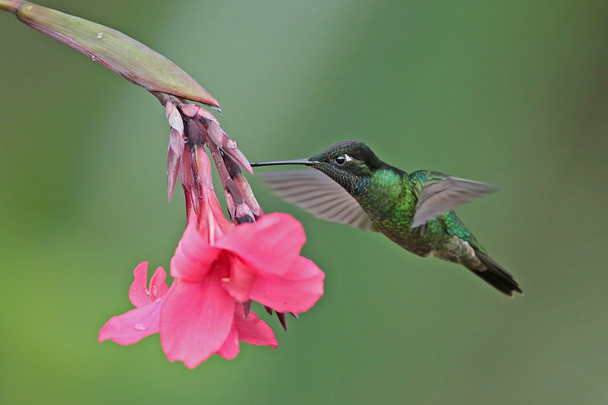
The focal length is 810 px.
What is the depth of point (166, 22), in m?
0.472
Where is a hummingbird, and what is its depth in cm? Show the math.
Position in the image: (391, 204)
Endpoints: (252, 162), (520, 290)
Span in the image = √((520 − 252)² + (290 − 162)²) = 297 px
Real span ≈ 12.3 cm
Distance = focal length × real span ÷ span in the image = 810 × 12.3 ÷ 297 = 33.5 cm
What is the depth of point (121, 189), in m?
0.469
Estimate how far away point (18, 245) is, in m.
0.435
